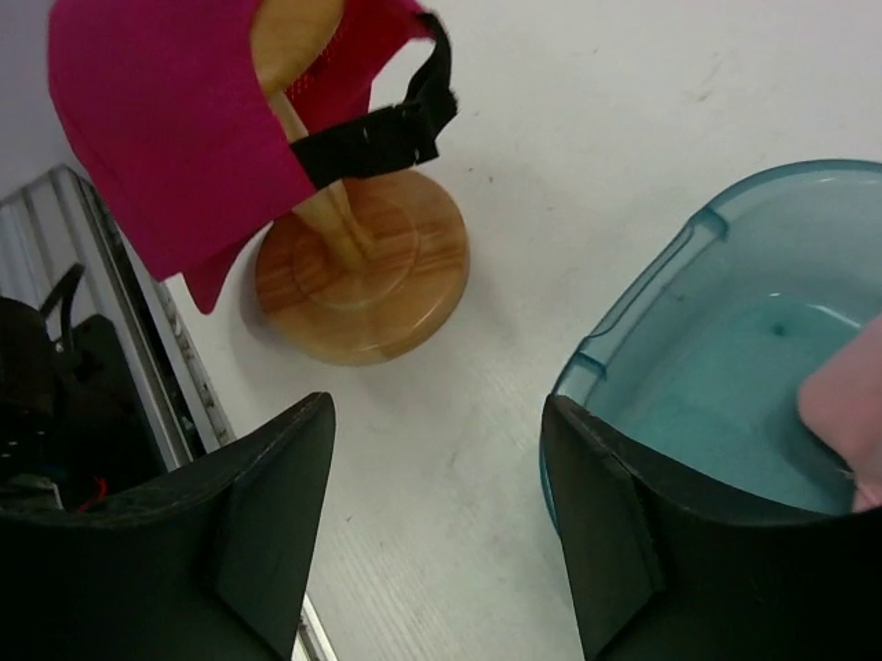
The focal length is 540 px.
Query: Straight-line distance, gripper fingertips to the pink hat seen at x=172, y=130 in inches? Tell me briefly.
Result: About 5.3 inches.
